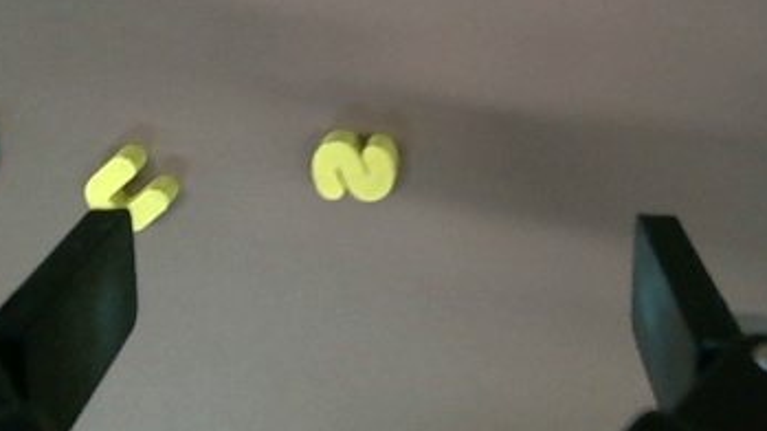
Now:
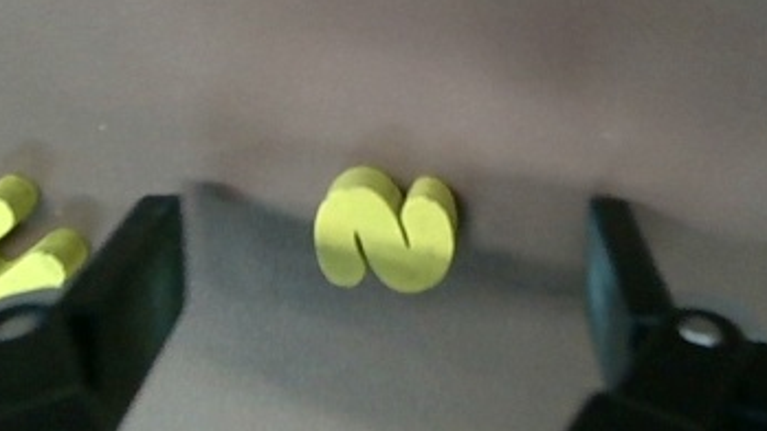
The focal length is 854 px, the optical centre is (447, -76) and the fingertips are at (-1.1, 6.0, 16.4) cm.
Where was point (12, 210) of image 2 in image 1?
[134, 165]
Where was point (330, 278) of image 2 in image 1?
[326, 196]
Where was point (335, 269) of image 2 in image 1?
[326, 189]
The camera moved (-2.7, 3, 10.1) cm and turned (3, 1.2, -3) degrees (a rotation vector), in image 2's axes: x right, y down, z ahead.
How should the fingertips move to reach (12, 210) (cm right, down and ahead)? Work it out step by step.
Match in image 1: (134, 165)
Lens distortion: small
With the camera's turn undone = (134, 165) rotated by (-3, -1.2, 3) degrees = (95, 198)
Parallax in x = 95 - 12 = 83 px
Pixels from centre = 95 - 447 = -352 px
Depth = (focal length * move right - pixels from centre * move ahead) / parallax = (854 * (-2.7) - (-352) * 10.1) / 83 = (-2305.8 - (-3555.2)) / 83 = 1249.4 / 83 = 15.1 cm
Right of the camera = (x - centre x) * depth / focal length = (12 - 447) * 15.1 / 854 = -7.7 cm
Down from the camera = (y - centre y) * depth / focal length = (210 - (-76)) * 15.1 / 854 = 5.1 cm
From the fingertips = (right, down, depth) - fingertips = (-7.7, 5.1, 15.1) - (-1.1, 6.0, 16.4) = (-6.6, -0.9, -1.3) cm
Between the fingers? no
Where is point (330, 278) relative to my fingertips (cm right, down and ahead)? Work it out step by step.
Match in image 1: (326, 196)
Lens distortion: too large to triangulate
Depth: about 15.2 cm
Right of the camera = (x - centre x) * depth / focal length = (330 - 447) * 15.2 / 854 = -2.1 cm
Down from the camera = (y - centre y) * depth / focal length = (278 - (-76)) * 15.2 / 854 = 6.3 cm
From the fingertips = (right, down, depth) - fingertips = (-2.1, 6.3, 15.2) - (-1.1, 6.0, 16.4) = (-1.0, 0.3, -1.2) cm
Between the fingers? yes
